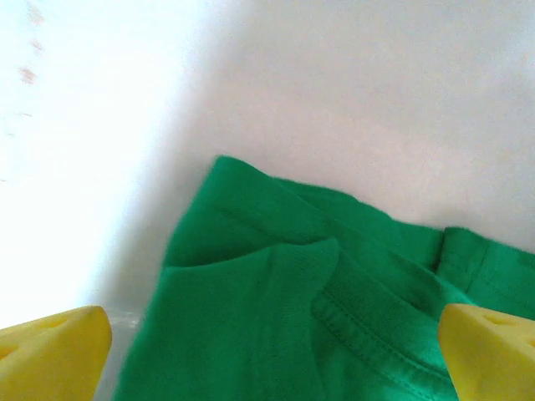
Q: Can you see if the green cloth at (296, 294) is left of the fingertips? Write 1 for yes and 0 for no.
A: 0
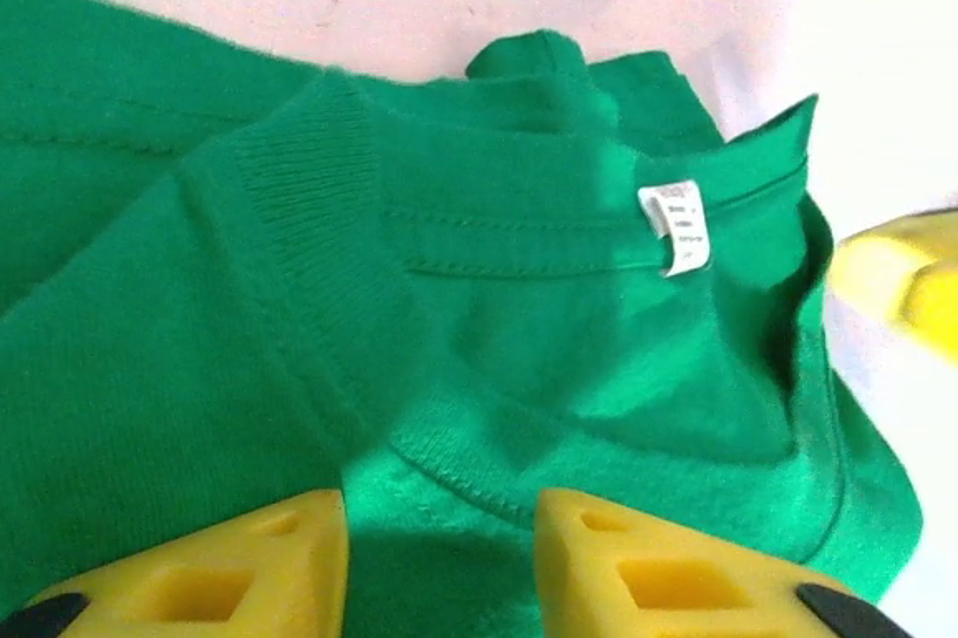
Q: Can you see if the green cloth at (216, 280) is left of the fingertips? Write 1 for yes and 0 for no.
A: 1
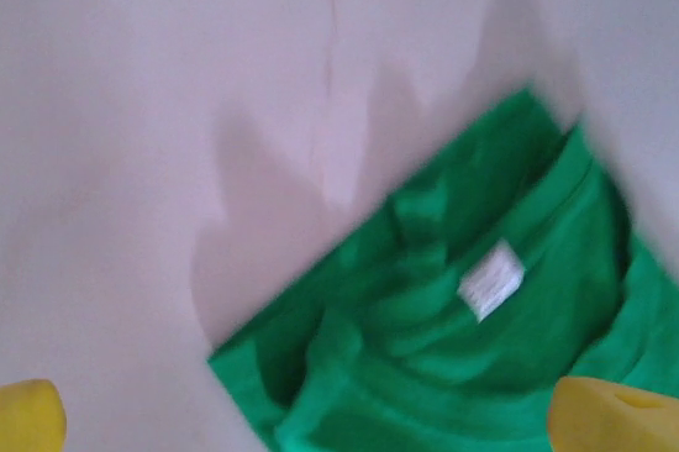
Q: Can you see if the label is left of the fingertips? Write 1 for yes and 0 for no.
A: 0
